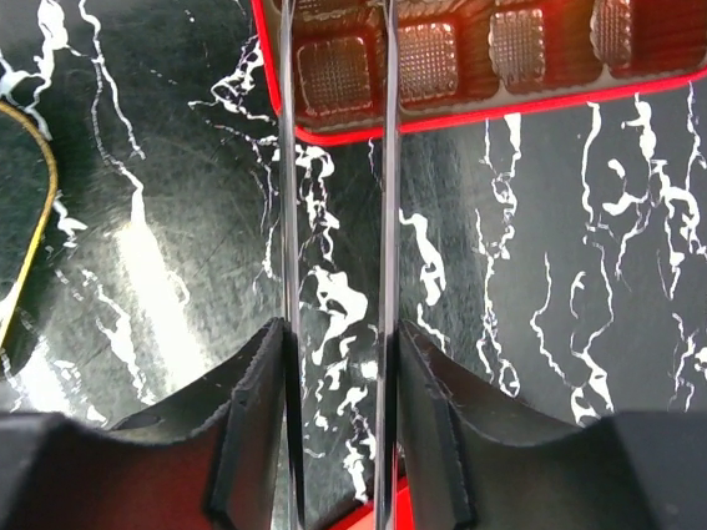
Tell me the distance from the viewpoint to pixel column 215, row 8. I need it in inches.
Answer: approximately 8.9 inches
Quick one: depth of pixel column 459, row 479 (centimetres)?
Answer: approximately 6.8 centimetres
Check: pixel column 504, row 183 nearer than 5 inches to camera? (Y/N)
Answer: N
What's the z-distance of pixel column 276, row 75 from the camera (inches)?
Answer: approximately 7.3 inches
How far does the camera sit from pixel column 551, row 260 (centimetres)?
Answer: approximately 27.6 centimetres
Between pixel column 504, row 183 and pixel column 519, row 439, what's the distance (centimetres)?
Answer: approximately 21.7 centimetres
